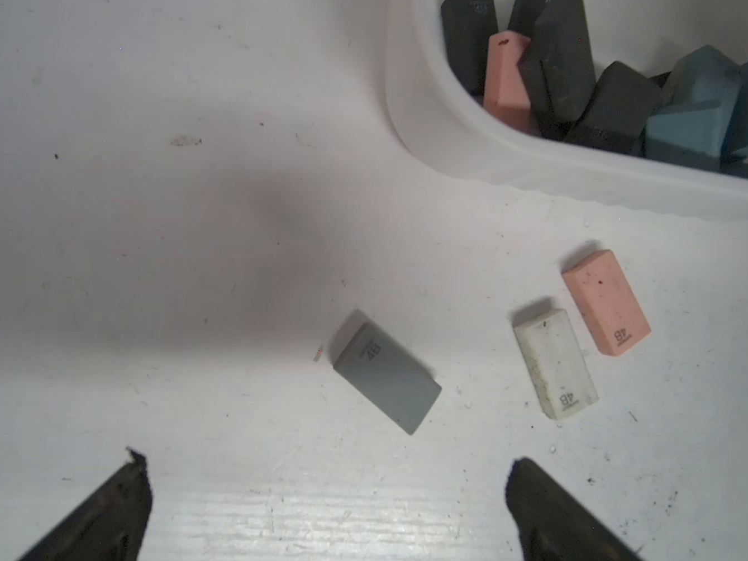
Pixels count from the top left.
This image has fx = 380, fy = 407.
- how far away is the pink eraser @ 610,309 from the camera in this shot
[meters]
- 0.19 m
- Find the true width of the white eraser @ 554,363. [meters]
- 0.03 m
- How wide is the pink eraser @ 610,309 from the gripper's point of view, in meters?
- 0.03 m
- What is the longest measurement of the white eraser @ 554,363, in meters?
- 0.05 m
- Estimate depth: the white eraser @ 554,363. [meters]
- 0.18 m
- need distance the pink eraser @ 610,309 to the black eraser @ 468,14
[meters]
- 0.15 m
